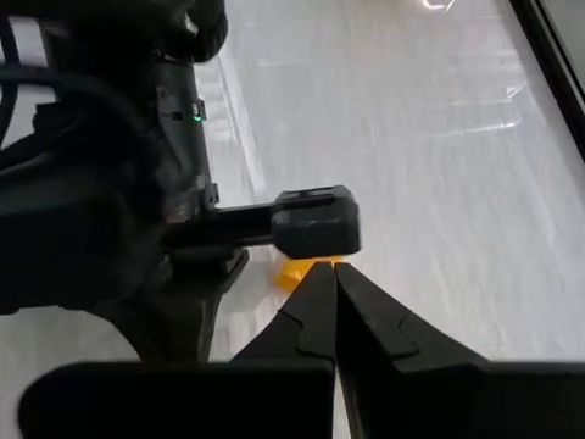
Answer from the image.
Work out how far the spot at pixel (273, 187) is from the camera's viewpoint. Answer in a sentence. The camera is 28.2 centimeters from the spot at pixel (273, 187).
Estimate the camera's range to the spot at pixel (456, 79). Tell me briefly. Roughly 36.3 centimeters from the viewpoint.
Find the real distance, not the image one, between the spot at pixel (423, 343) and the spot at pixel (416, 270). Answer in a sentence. The distance is about 23.8 centimeters.
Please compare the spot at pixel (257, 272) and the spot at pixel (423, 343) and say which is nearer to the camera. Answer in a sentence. The spot at pixel (423, 343) sits closer.
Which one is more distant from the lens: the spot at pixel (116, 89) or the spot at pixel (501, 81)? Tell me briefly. The spot at pixel (501, 81).
